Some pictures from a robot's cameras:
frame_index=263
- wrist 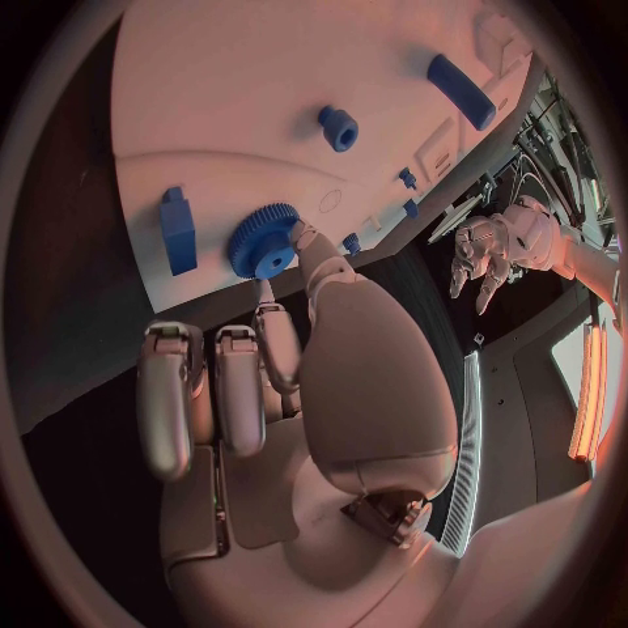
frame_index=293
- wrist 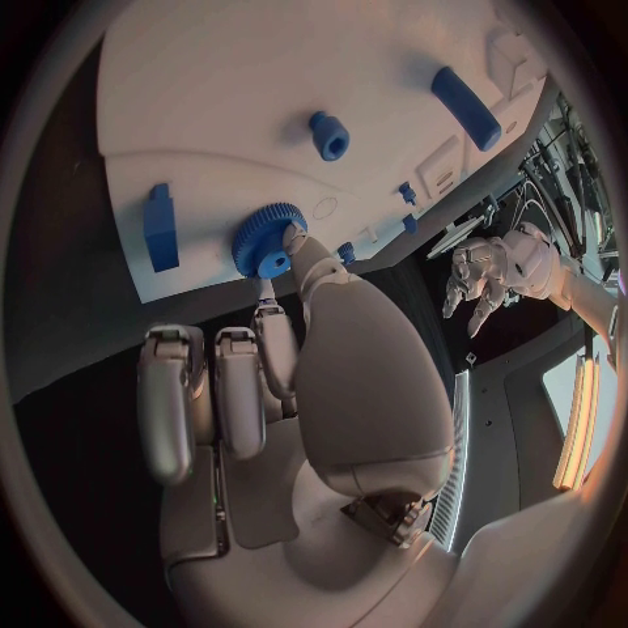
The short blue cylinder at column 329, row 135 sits 5 cm from the camera.
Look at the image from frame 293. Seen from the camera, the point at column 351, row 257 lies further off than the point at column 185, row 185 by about 16 cm.
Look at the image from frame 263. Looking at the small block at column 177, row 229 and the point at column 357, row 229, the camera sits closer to the small block at column 177, row 229.
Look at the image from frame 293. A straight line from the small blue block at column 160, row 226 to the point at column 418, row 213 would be 33 cm long.
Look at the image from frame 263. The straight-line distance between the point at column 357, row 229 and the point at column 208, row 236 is 19 cm.
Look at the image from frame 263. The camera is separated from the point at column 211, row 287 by 14 cm.
